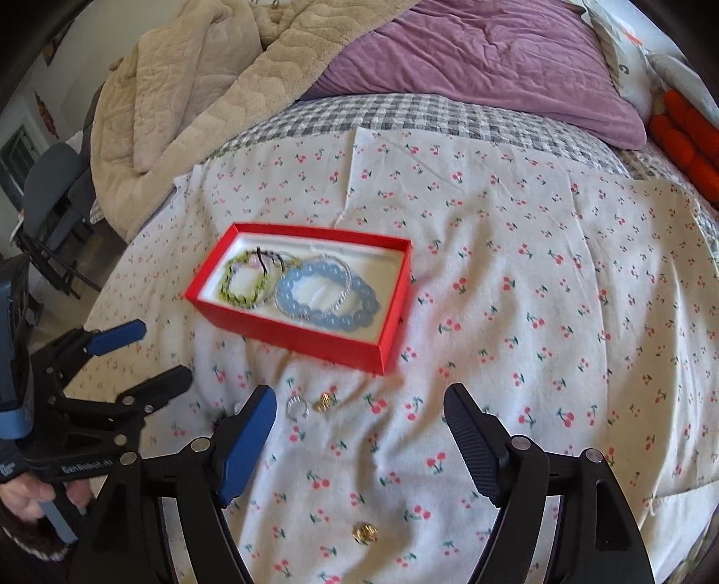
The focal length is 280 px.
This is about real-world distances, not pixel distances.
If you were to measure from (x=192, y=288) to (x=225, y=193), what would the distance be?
0.21 metres

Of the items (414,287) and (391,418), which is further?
(414,287)

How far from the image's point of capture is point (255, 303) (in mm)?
214

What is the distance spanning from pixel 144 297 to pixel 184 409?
0.21m

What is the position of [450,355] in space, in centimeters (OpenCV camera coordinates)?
(6.9, 3.1, 20.6)

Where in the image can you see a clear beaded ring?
[298,408]

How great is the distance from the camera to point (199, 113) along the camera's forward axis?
19.66 inches

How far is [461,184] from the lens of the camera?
282 millimetres

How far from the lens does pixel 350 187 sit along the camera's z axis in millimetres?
306

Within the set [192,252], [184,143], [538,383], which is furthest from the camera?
[184,143]

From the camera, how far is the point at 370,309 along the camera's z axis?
19.7cm

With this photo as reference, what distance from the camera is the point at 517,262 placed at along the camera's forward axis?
0.22 m

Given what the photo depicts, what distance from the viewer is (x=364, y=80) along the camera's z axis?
404mm

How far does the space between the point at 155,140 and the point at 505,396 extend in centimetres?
81.5

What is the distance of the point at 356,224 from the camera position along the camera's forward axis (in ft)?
0.90

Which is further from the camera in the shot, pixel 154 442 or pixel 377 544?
pixel 154 442

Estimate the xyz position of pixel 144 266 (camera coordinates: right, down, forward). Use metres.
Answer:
(-0.368, -0.084, 0.360)

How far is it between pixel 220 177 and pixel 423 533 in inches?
20.45
